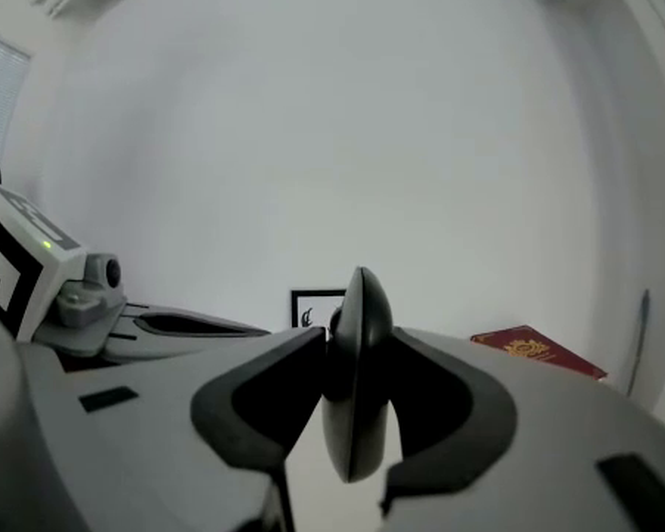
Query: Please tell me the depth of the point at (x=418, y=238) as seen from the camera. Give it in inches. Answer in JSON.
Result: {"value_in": 19.1}
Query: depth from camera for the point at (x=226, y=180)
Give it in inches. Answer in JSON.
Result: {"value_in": 20.8}
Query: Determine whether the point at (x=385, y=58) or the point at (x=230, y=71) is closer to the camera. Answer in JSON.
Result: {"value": "point at (x=385, y=58)"}
